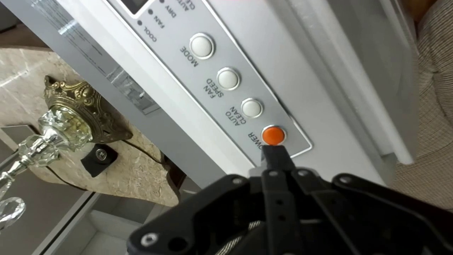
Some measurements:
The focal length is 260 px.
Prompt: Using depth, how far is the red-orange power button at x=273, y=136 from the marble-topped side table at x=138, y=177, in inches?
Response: Best guess: 27.7 inches.

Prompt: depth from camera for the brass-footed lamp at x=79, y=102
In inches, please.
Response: Maybe 22.3 inches.

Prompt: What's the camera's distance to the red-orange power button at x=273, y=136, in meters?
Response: About 0.181 meters from the camera.

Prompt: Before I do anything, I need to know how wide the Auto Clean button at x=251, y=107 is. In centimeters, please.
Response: About 1.5 centimeters across.

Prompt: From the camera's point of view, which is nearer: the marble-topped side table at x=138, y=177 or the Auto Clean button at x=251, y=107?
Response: The Auto Clean button, I think.

